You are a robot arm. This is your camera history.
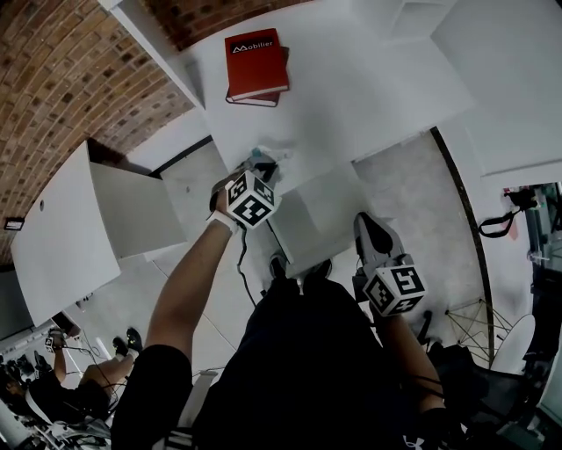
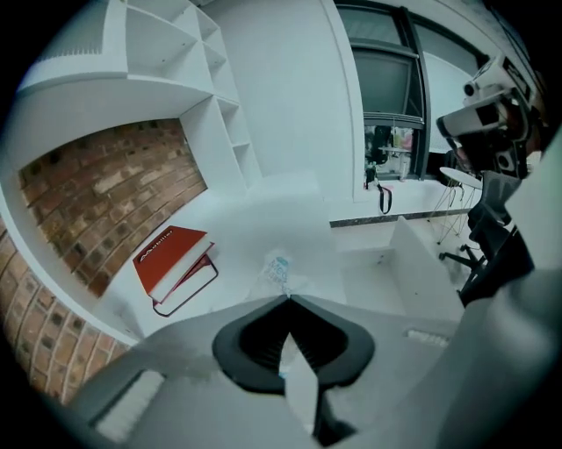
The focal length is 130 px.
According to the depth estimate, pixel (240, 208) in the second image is 20.6 inches from the camera.
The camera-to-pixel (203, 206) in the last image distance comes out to 23.3 inches.
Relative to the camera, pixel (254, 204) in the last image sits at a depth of 20.8 inches.
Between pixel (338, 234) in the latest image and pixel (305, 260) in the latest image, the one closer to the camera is pixel (305, 260) in the latest image.
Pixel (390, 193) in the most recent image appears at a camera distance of 44.2 inches.
